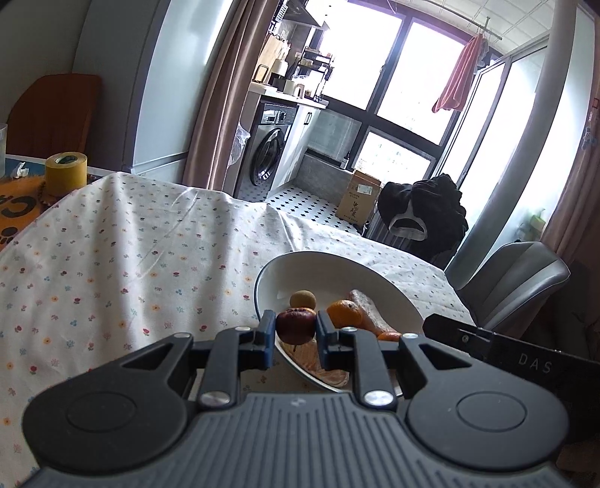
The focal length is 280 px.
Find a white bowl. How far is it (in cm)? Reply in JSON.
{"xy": [321, 273], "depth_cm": 34.7}
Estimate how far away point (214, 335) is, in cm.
23.7
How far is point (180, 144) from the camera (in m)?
1.009
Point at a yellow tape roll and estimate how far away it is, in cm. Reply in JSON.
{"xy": [65, 168], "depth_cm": 30.3}
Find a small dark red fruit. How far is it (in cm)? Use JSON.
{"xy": [294, 324], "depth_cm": 13.2}
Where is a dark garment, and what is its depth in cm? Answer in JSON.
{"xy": [434, 199], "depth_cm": 111.1}
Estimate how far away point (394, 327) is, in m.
0.318
